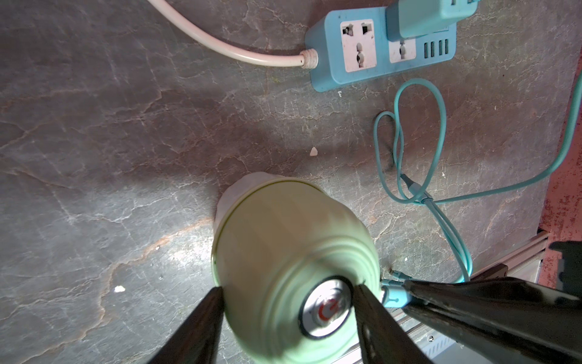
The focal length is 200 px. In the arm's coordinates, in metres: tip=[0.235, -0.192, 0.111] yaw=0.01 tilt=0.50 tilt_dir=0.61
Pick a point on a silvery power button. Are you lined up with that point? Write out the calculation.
Silvery power button: pixel (325, 310)
Where the gripper would land: (289, 296)
Gap right in the image ~ 0.011 m
Gap up in the image ~ 0.000 m
Image right, in the arm's axes = (cos(yaw), sin(yaw)) = (cos(0.01), sin(0.01)) = (1.000, 0.010)
Image up, in the arm's axes = (-sin(yaw), cos(yaw)) = (-0.010, 1.000)
Move = gap right * image right + gap up * image up = 0.011 * (1.000, 0.010) + 0.000 * (-0.010, 1.000) = (0.011, 0.000) m
Target = tip + move = (0.235, -0.192) + (0.011, 0.000) = (0.246, -0.192) m
Distance to move = sqrt(0.011**2 + 0.000**2) = 0.011 m
Lined up (within 0.02 m)? 0.011 < 0.02, so yes
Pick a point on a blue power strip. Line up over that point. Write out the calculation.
Blue power strip: pixel (327, 82)
Where the gripper would land: (289, 296)
Gap right in the image ~ 0.070 m
Gap up in the image ~ 0.110 m
Image right, in the arm's axes = (cos(yaw), sin(yaw)) = (cos(0.01), sin(0.01)) = (1.000, 0.010)
Image up, in the arm's axes = (-sin(yaw), cos(yaw)) = (-0.010, 1.000)
Move = gap right * image right + gap up * image up = 0.070 * (1.000, 0.010) + 0.110 * (-0.010, 1.000) = (0.069, 0.111) m
Target = tip + move = (0.235, -0.192) + (0.069, 0.111) = (0.304, -0.081) m
Distance to move = sqrt(0.069**2 + 0.111**2) = 0.131 m
Already lined up (within 0.02 m)? 0.131 >= 0.02, so no
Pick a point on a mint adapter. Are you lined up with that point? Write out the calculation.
Mint adapter: pixel (431, 16)
Where the gripper would land: (289, 296)
Gap right in the image ~ 0.121 m
Gap up in the image ~ 0.146 m
Image right, in the arm's axes = (cos(yaw), sin(yaw)) = (cos(0.01), sin(0.01)) = (1.000, 0.010)
Image up, in the arm's axes = (-sin(yaw), cos(yaw)) = (-0.010, 1.000)
Move = gap right * image right + gap up * image up = 0.121 * (1.000, 0.010) + 0.146 * (-0.010, 1.000) = (0.120, 0.147) m
Target = tip + move = (0.235, -0.192) + (0.120, 0.147) = (0.355, -0.045) m
Distance to move = sqrt(0.120**2 + 0.147**2) = 0.190 m
Lined up (within 0.02 m)? 0.190 >= 0.02, so no
